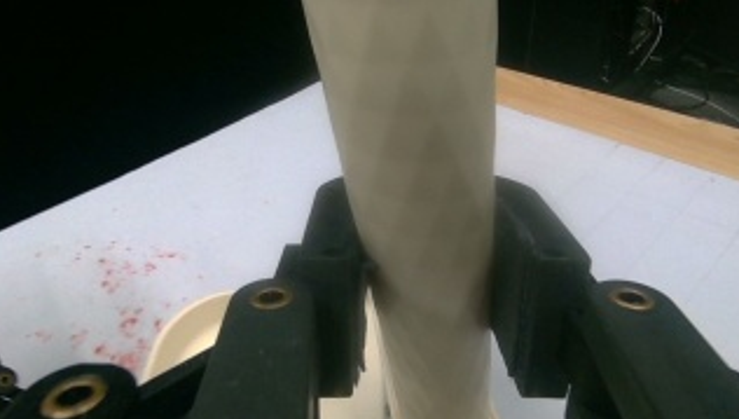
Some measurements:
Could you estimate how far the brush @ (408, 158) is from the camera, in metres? The camera is 0.071 m from the brush @ (408, 158).
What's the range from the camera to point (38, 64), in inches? Around 26.7 in.
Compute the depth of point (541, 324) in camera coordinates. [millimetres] About 77 mm.
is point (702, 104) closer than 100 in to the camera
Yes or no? Yes
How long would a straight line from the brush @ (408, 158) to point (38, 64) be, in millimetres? Roughly 775 mm.
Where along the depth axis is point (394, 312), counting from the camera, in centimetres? I'd say 9.1 cm.
